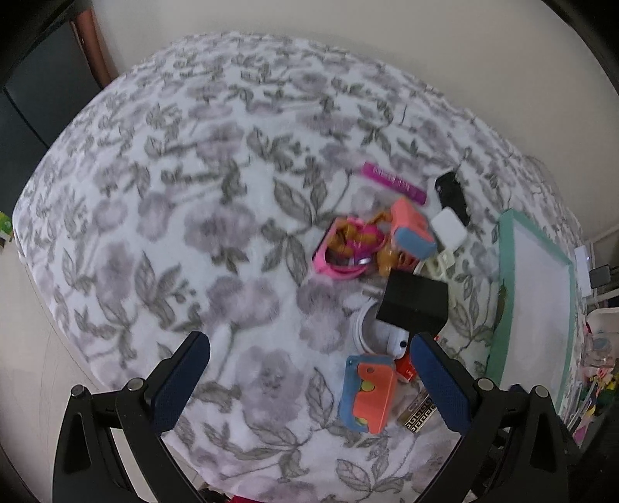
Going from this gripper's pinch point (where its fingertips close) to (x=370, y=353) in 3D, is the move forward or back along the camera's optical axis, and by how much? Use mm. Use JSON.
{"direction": "forward", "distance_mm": 46}

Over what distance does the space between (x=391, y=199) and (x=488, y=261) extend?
14.9 centimetres

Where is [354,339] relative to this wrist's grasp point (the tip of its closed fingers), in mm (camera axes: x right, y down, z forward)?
(39, 28, 63)

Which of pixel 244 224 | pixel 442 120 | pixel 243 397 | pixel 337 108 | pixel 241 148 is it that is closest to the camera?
pixel 243 397

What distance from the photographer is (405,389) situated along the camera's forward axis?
7.40 inches

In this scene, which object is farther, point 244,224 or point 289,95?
point 289,95

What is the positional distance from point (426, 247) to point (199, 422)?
0.24m

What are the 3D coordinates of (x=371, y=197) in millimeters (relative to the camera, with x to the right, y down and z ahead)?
(67, -72, 238)

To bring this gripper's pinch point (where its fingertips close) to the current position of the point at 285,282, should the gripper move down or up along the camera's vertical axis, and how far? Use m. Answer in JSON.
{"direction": "up", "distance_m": 0.021}

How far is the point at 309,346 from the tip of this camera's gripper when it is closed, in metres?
0.07

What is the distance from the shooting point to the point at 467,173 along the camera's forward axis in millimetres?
268

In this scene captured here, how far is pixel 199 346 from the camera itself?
0.10 m

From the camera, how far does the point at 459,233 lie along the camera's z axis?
20.9 cm

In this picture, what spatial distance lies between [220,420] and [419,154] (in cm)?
37.2

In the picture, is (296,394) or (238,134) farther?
(238,134)

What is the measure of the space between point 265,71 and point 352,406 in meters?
0.47

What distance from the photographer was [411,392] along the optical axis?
187mm

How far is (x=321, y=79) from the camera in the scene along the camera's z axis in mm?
297

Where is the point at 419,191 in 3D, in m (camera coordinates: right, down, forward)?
(0.124, -0.083, 0.235)

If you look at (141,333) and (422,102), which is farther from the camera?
(422,102)

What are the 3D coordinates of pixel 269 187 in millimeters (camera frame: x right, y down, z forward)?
(-39, -80, 229)

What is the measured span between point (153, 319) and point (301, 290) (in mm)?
143

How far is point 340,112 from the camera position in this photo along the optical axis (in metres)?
0.27

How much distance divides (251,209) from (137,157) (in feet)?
0.63

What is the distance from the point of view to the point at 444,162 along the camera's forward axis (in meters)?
0.27

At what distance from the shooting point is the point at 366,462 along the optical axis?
16.4cm

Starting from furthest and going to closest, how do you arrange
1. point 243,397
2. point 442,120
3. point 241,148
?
point 442,120 > point 241,148 > point 243,397
